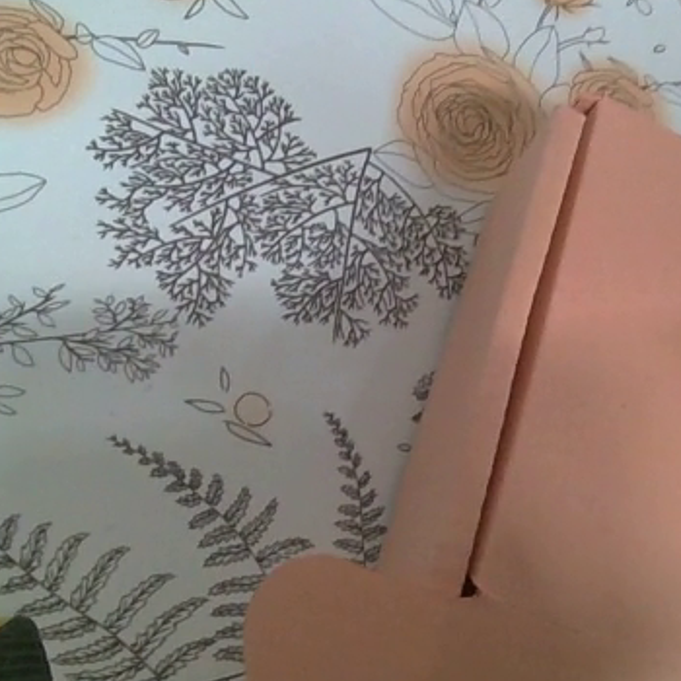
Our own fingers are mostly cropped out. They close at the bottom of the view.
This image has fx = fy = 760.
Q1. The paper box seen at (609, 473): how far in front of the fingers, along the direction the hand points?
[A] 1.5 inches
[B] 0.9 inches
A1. [A] 1.5 inches

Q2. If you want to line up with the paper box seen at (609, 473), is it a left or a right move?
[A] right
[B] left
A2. [A] right

